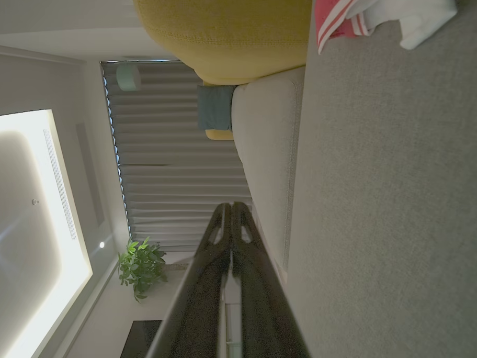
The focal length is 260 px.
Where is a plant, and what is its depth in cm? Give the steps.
Pixel: (142, 261)
Opposite edges: (121, 282), (160, 251)
Apparent span = sqrt((160 - 121)**2 + (282 - 251)**2) = 50 px
True span ~ 72.2 cm
Distance from the camera = focal length * true span / apparent span = 260 * 72.2 / 50 = 375.4 cm
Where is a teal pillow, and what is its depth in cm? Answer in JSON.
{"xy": [214, 95], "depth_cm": 273.2}
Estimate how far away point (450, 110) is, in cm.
13.1
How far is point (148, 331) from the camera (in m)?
3.024
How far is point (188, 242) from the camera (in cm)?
445.3
